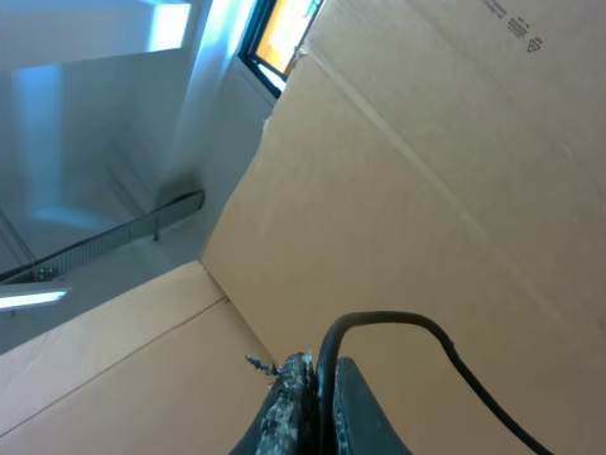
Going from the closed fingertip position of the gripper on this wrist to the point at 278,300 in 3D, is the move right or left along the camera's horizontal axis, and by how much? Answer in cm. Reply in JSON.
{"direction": "left", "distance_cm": 5.9}

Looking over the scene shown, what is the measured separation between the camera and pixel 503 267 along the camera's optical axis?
19.96 inches

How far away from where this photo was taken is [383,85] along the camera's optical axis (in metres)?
0.515

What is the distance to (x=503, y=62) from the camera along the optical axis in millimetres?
410

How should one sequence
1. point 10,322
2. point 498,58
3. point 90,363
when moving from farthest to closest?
point 10,322 → point 90,363 → point 498,58

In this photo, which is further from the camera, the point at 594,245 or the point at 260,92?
the point at 260,92

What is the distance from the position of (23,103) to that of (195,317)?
2910mm

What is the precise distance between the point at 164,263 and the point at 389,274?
4635 mm

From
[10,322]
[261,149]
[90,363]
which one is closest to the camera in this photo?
[261,149]

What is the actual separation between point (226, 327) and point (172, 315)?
0.146 meters

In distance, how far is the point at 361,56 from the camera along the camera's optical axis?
0.518 m

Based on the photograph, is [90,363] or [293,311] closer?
[293,311]

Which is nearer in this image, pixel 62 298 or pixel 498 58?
pixel 498 58

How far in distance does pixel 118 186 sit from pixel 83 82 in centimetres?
172.1

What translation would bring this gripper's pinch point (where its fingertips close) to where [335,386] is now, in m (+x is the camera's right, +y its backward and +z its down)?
(0.000, 0.015, -0.003)

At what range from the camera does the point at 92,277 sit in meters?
4.530

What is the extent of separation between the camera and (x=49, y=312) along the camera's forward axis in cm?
423.9

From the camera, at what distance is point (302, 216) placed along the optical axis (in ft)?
2.431

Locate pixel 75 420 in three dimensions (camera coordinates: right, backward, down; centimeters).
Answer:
(-48.2, -89.9, 40.9)

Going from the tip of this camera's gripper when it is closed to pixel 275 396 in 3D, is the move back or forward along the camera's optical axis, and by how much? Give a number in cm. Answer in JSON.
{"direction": "back", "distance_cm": 2.2}

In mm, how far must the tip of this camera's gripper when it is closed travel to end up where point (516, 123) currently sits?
427

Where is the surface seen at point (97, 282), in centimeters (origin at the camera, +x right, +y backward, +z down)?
(-218.4, -452.2, 58.8)

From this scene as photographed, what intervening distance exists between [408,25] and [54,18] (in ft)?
8.157

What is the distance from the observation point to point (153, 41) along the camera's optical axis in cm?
288.4

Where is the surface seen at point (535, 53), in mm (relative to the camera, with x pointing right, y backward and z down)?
(231, -386, -172)

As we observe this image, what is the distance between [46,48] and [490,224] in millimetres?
2707

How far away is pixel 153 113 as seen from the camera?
3.756 m
